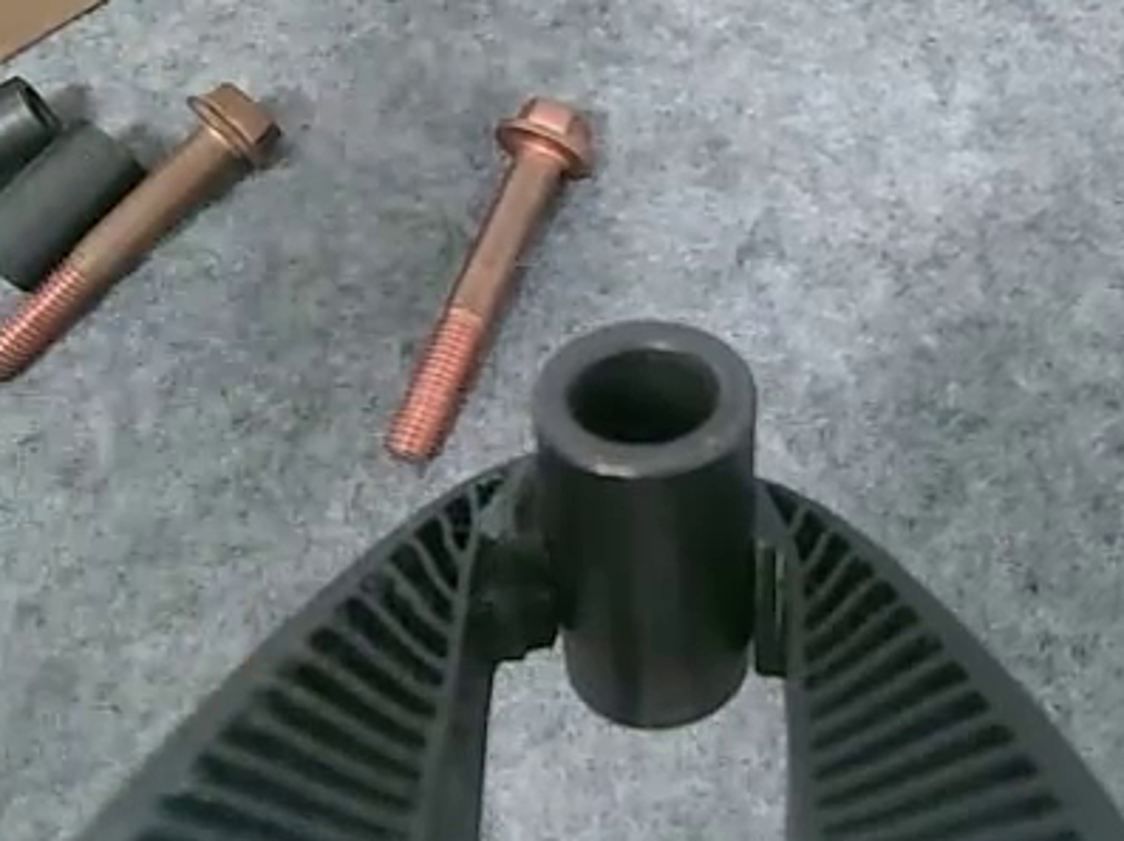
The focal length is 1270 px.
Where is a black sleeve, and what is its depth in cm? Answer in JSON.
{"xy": [641, 519], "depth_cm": 10.9}
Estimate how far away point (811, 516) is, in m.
0.122
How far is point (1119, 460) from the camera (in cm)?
23.3
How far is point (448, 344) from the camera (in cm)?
24.3
